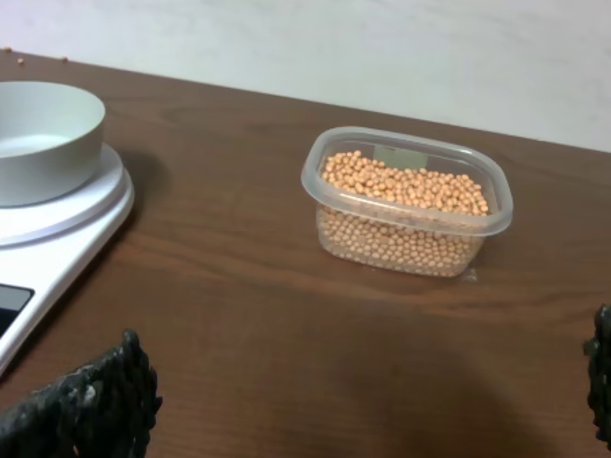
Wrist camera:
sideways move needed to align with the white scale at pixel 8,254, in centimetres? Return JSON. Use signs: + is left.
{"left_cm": 22.5}
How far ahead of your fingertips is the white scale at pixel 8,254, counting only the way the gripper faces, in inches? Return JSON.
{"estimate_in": 6.7}
